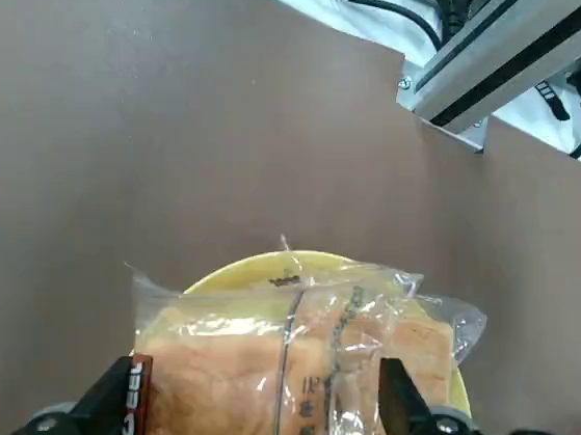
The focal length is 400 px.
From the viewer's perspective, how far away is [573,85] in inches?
12.99

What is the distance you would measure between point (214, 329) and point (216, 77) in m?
0.16

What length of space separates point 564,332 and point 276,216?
0.700 ft

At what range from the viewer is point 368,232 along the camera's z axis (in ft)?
0.81

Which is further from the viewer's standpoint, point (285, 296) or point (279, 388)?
point (285, 296)

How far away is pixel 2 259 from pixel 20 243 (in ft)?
0.03

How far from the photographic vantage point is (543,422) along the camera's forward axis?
0.815 feet

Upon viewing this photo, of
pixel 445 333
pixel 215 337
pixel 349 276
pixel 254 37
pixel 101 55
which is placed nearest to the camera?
pixel 215 337

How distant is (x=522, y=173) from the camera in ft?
0.98

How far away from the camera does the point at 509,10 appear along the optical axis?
0.20 metres

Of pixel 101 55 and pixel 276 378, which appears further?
pixel 101 55

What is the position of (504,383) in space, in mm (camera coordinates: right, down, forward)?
(133, 104, 247)

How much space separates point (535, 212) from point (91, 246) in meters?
0.29

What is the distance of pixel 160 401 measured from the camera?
131 millimetres

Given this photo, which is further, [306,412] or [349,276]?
[349,276]

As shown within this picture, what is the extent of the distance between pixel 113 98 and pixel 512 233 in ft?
0.89

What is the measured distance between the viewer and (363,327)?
157 mm

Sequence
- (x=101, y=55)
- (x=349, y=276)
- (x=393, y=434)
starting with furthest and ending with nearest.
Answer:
(x=101, y=55), (x=349, y=276), (x=393, y=434)

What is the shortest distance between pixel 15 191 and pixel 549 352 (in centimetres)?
33.0

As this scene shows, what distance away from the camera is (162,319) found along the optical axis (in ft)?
0.49

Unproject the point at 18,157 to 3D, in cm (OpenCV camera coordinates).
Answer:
(-13.6, -3.0, 19.9)

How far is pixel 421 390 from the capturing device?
16.2cm

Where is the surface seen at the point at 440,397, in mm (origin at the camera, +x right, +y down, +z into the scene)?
(62, 74, 164)
